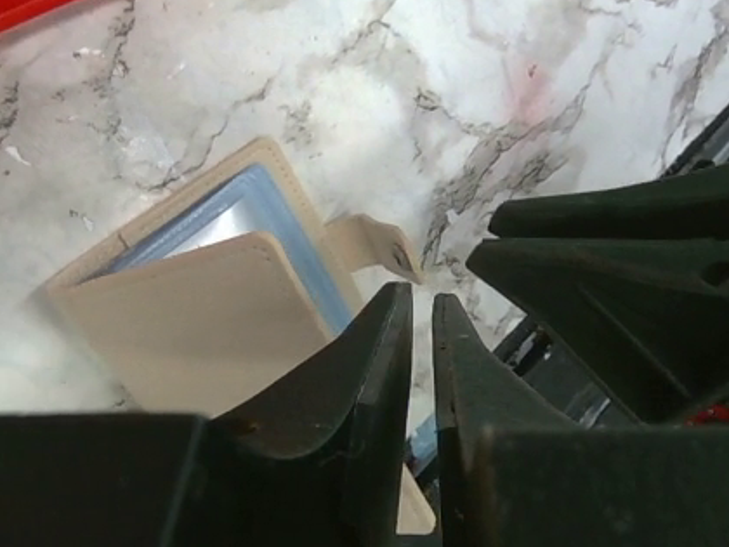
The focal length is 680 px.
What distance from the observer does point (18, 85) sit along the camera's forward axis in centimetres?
18.5

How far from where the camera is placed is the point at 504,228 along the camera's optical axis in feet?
0.75

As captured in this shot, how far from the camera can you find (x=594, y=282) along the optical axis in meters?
0.19

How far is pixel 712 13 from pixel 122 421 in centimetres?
47.4

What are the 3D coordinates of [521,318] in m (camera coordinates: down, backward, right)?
(0.022, -0.332, 0.078)

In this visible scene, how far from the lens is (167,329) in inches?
7.89

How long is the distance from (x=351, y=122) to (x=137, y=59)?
0.258 feet

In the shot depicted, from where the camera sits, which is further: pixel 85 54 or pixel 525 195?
pixel 525 195

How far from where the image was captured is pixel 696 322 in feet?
0.59

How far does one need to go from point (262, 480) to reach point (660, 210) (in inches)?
7.04

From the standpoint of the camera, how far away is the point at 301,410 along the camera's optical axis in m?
0.09

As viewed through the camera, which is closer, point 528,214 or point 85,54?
point 85,54

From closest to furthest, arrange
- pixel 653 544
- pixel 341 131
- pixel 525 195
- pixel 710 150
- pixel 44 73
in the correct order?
pixel 653 544 → pixel 44 73 → pixel 341 131 → pixel 525 195 → pixel 710 150

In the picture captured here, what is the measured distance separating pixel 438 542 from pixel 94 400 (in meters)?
0.18

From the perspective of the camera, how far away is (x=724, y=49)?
42.4 centimetres

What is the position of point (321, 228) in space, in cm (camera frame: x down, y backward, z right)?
(-1.7, -25.0, -1.5)

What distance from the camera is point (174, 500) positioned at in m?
0.04

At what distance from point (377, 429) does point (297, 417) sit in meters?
0.03

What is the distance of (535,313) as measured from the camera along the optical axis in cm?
21.5

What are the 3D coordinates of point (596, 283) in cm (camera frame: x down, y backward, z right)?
(0.3, -19.2, 6.8)

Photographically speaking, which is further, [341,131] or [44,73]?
[341,131]

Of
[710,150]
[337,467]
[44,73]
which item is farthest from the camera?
[710,150]
